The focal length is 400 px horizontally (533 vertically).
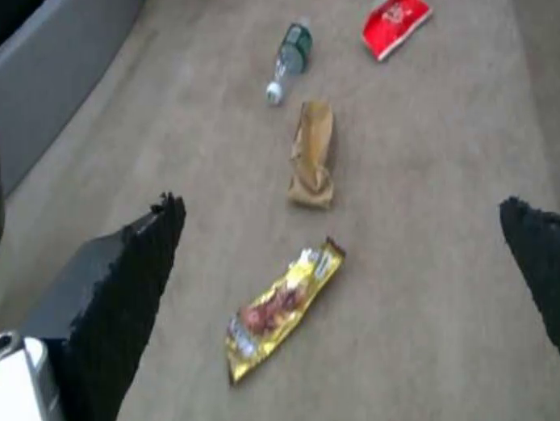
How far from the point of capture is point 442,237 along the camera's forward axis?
53.2 centimetres

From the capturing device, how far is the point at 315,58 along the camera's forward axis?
2.840 feet

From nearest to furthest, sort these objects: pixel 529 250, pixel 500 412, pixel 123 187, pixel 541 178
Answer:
pixel 529 250 < pixel 500 412 < pixel 541 178 < pixel 123 187

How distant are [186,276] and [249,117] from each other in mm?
300

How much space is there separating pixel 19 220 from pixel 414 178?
2.682 ft

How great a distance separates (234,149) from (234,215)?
0.139 m

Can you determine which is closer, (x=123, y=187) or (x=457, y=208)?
(x=457, y=208)

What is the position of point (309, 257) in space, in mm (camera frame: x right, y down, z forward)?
(44, 51, 572)

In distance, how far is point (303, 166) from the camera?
0.649m

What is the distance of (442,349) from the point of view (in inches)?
17.87

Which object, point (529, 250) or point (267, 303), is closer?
point (529, 250)

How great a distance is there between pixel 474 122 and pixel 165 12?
0.989 m

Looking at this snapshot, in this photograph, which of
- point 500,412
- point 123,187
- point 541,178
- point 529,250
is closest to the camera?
point 529,250

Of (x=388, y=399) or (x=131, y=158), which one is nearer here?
(x=388, y=399)

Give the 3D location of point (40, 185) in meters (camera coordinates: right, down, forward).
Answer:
(-0.539, -0.042, 0.935)

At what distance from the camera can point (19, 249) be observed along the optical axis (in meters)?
0.829

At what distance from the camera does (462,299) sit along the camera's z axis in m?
0.476

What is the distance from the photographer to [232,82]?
92.0 cm

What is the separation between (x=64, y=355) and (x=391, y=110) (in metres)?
0.693

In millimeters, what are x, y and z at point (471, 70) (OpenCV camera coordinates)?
(349, -191, 688)

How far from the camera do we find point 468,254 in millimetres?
505

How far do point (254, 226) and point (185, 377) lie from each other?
20.6 cm

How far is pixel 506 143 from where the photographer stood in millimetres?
579
